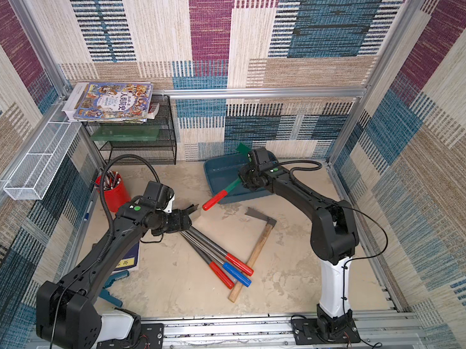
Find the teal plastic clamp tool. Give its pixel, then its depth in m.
(106, 295), 0.819 m
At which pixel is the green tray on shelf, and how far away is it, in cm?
(103, 132), 101.0 cm
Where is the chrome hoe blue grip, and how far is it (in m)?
(236, 274), 0.821 m
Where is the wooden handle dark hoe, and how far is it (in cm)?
(271, 222), 98.2 cm
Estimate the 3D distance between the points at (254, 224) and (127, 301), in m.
0.56
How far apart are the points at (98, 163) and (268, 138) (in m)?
0.87
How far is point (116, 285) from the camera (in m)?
0.86
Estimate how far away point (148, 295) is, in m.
0.83
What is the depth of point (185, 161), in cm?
126.6
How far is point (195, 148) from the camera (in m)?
1.21
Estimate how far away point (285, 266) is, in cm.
89.6
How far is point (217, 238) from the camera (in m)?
0.97
